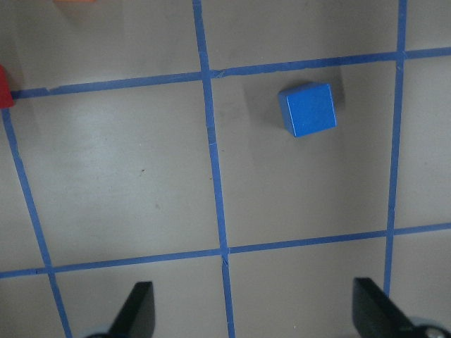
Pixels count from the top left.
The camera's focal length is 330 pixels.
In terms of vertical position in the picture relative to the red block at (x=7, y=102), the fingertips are further down.
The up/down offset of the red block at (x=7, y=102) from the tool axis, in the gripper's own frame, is 0.110 m up.
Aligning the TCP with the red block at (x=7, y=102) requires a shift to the left.
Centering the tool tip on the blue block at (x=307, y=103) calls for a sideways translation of 0.075 m right.
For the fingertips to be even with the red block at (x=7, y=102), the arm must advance 0.231 m.
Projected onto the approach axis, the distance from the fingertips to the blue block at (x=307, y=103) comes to 0.210 m.
